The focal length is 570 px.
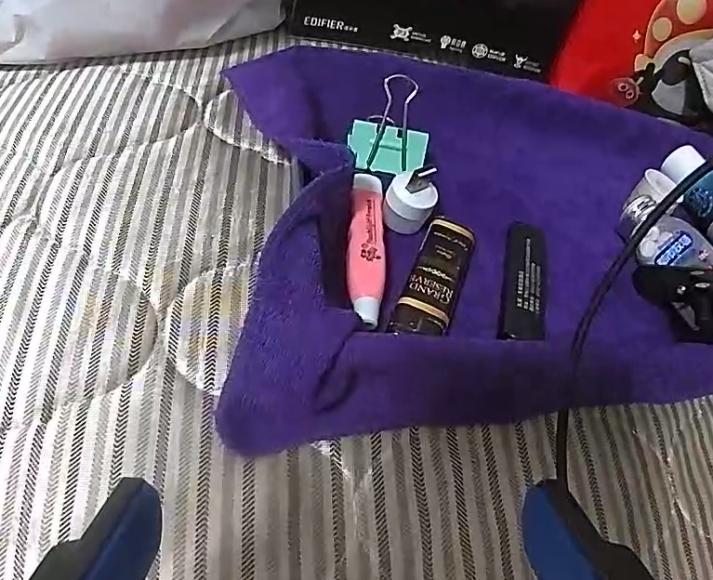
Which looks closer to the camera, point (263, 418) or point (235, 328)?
point (263, 418)

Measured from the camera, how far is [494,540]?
19.2 cm

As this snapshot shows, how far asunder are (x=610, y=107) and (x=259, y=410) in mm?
326

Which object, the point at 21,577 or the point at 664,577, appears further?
the point at 664,577

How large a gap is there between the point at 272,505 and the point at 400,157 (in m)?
0.190

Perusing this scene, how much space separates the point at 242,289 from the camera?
241mm

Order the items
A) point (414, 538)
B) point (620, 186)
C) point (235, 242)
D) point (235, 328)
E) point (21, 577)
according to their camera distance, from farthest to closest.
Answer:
1. point (620, 186)
2. point (235, 242)
3. point (235, 328)
4. point (414, 538)
5. point (21, 577)

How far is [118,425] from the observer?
19.1cm

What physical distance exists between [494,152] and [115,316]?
0.786 feet

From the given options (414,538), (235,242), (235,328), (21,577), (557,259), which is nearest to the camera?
(21,577)

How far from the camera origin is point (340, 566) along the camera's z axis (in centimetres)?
17.6

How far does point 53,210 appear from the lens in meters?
0.247

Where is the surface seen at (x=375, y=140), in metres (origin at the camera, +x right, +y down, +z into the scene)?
(0.010, -0.078, 0.293)

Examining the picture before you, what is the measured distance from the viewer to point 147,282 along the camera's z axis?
23.3cm

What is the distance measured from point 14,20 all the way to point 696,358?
0.417m

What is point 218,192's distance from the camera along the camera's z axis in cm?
27.4

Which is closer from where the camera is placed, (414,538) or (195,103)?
(414,538)

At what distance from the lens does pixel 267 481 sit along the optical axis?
190 mm

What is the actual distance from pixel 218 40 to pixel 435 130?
0.509 ft

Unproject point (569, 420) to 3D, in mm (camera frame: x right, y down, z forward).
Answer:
(94, 56, 234)

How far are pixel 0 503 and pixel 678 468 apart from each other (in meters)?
0.287

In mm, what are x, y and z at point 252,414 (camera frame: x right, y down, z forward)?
(-34, 40, 181)

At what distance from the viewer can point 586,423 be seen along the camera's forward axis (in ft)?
0.771
